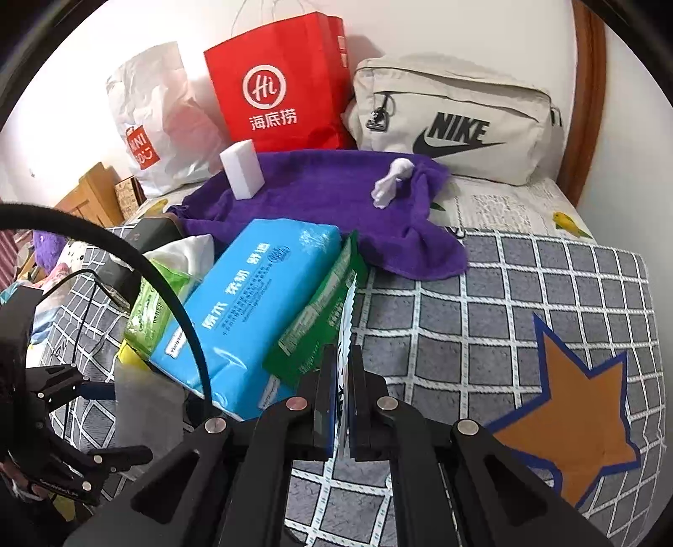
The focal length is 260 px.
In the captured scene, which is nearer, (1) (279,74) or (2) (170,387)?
(2) (170,387)

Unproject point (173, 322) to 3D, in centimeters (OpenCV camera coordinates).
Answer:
(-12.1, 2.6, 15.5)

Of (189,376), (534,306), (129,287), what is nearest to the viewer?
(189,376)

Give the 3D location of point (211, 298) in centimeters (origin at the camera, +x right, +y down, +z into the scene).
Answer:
(-9.0, 0.9, 16.1)

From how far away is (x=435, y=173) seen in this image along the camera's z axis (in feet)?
0.928

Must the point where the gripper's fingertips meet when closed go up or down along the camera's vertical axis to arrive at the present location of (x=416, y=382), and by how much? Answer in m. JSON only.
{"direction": "down", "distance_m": 0.029}

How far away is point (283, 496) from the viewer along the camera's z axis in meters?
0.047

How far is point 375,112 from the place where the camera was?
12.55 inches

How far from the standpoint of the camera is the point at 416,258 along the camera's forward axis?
0.207 meters

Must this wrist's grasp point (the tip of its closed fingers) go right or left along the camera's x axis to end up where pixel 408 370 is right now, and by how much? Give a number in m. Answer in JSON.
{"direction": "right", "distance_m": 0.045}

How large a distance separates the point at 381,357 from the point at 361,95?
1.234ft

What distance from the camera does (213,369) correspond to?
0.416 ft

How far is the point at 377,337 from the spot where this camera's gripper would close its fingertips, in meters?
0.069

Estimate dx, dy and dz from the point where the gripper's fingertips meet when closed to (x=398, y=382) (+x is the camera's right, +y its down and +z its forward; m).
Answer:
(0.037, 0.029, 0.035)

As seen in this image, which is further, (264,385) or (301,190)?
(301,190)

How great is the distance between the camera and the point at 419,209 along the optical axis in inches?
9.19

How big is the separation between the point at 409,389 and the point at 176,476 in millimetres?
148

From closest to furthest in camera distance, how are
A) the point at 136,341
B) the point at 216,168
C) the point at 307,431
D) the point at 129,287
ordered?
the point at 307,431
the point at 136,341
the point at 129,287
the point at 216,168

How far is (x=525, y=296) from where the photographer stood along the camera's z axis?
19.2cm

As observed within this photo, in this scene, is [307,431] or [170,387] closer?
[307,431]

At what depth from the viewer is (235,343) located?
0.135m

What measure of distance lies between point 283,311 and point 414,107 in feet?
1.091

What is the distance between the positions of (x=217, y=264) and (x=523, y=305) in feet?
0.859

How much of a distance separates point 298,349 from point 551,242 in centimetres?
27.2

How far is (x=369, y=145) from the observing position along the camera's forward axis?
0.355 metres

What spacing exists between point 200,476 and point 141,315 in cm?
16.5

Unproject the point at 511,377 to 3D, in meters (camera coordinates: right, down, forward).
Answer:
(0.125, 0.068, 0.153)
